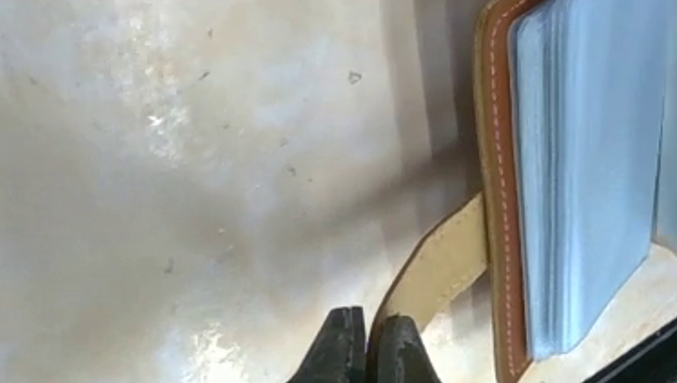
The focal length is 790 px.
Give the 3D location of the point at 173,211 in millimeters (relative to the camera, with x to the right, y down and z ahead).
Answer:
(-30, 4, 147)

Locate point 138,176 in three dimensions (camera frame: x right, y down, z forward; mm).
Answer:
(-35, -2, 140)

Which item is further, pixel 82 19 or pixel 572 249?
pixel 572 249

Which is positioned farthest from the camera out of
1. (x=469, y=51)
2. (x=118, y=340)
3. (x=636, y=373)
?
(x=636, y=373)

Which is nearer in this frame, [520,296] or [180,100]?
[180,100]

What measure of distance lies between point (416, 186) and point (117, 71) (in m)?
0.077

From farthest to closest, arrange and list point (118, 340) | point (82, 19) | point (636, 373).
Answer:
point (636, 373) > point (118, 340) > point (82, 19)

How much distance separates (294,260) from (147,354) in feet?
0.119

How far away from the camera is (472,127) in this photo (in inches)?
7.42

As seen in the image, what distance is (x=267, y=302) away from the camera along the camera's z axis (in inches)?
6.62

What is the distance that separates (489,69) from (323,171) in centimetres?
4.0

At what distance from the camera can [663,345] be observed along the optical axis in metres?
0.311

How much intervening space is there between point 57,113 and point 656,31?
0.130 m

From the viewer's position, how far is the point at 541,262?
0.183 m

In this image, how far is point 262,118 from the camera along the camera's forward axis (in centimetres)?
15.2

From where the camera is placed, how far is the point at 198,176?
148 millimetres

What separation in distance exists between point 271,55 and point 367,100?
1.03 inches

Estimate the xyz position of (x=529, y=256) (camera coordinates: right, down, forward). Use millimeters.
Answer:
(45, 15, 181)

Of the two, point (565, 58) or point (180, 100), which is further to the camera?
point (565, 58)

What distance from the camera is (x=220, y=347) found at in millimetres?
165

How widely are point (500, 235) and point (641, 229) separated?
0.053 m

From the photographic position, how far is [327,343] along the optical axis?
12.3 cm

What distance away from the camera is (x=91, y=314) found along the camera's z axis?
0.144 m
